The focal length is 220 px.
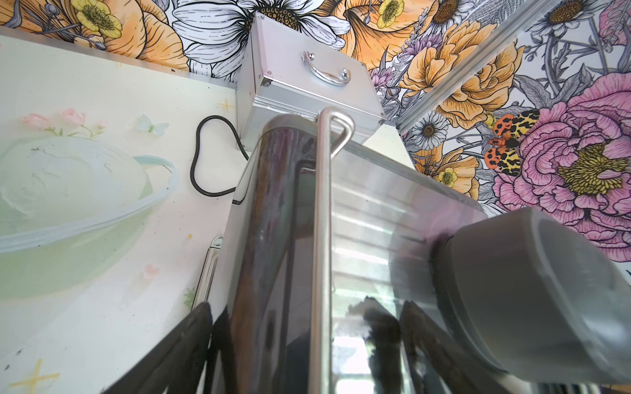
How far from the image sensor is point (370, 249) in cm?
11.8

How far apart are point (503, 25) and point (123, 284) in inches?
37.11

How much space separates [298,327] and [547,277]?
4.40 inches

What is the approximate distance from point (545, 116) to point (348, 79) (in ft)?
1.632

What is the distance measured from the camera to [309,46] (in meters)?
0.417

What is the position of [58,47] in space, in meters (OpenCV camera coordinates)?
(-0.414, -0.224, 0.365)

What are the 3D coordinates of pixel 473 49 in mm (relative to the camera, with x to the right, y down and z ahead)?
(469, -377, 628)

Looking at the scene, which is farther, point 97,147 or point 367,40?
point 367,40

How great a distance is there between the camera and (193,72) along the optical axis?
470mm

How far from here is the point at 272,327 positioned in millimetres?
76

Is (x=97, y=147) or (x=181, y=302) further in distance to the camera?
(x=97, y=147)

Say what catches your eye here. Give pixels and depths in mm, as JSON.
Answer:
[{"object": "steel rail", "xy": [322, 238], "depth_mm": 81}]

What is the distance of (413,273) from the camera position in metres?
0.127

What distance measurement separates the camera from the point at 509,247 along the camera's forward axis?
10.9 cm

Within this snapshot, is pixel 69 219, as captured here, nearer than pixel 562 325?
No

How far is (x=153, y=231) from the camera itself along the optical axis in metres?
0.304

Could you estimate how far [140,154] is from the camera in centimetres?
34.2

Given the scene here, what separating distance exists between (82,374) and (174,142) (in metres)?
0.295
